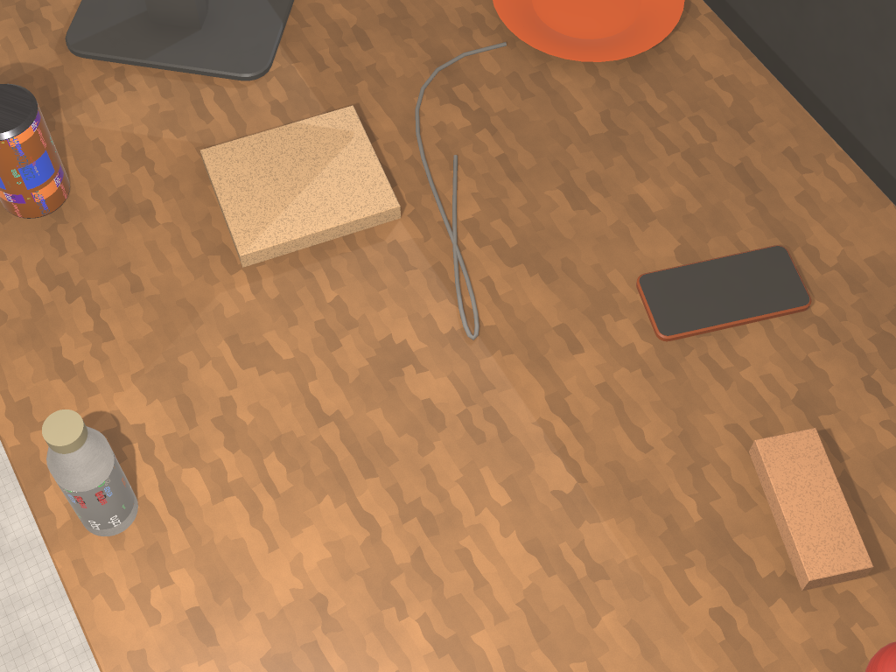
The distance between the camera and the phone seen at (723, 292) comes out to 114.7 cm.
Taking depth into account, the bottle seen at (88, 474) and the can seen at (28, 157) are 34.0 cm apart.
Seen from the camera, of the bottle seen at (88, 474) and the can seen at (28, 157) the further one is the can.
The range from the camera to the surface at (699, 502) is 104.8 cm.
